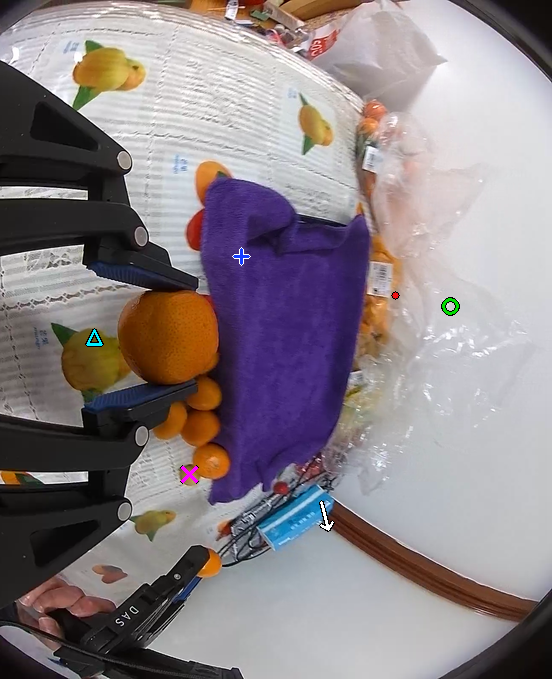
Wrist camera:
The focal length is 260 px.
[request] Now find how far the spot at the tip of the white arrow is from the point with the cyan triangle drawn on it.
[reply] roughly 0.767 metres
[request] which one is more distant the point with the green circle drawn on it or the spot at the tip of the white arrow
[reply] the spot at the tip of the white arrow
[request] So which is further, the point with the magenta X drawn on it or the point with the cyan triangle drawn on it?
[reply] the point with the magenta X drawn on it
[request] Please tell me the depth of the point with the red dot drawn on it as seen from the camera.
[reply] roughly 0.350 metres
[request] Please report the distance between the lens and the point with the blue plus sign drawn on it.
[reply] roughly 0.192 metres
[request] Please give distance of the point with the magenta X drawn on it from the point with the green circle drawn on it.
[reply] roughly 0.344 metres
